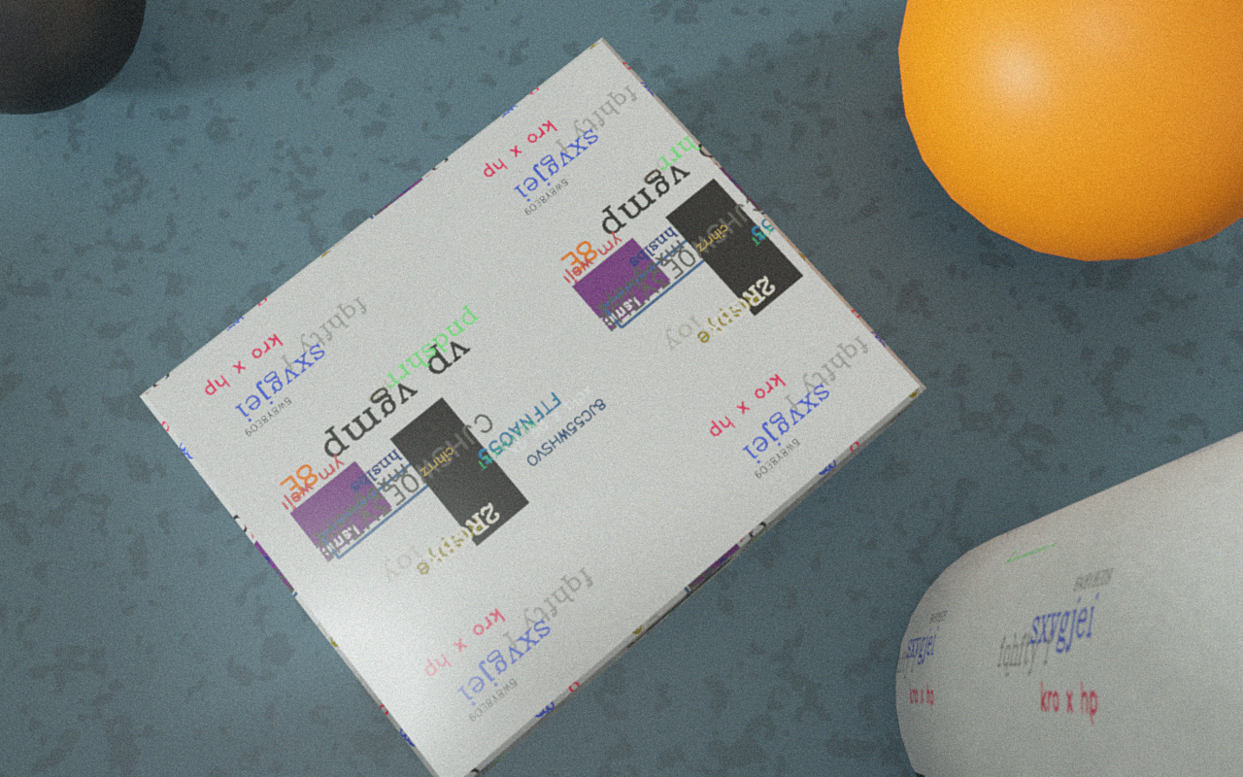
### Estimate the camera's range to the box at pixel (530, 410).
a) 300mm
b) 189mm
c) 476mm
b

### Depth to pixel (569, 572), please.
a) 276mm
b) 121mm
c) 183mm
c

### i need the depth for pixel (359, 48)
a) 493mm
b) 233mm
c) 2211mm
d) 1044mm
b

